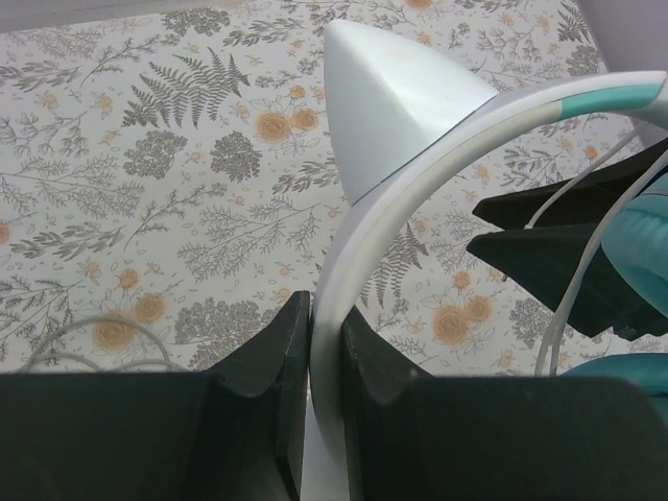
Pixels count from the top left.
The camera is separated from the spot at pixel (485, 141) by 10.1 cm.
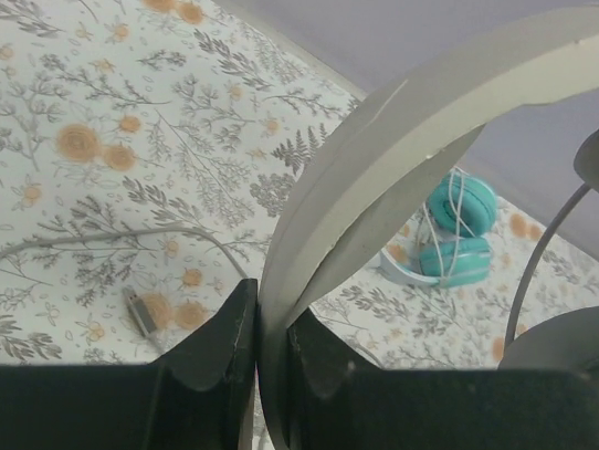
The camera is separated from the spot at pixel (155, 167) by 44.9 cm.
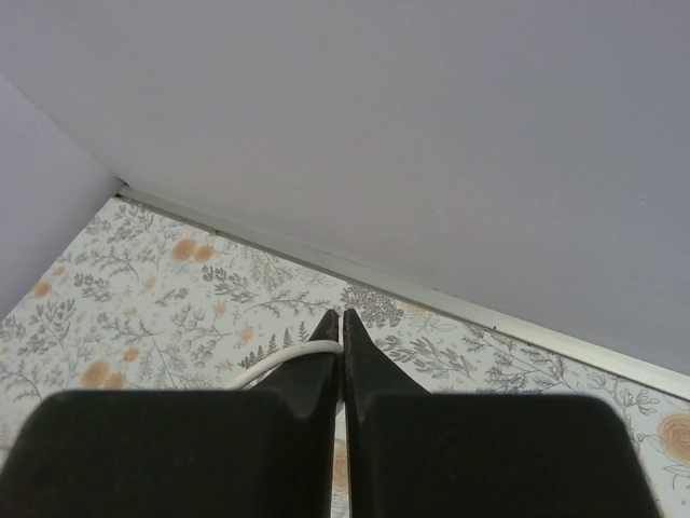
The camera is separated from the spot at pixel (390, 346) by 45.3 cm.
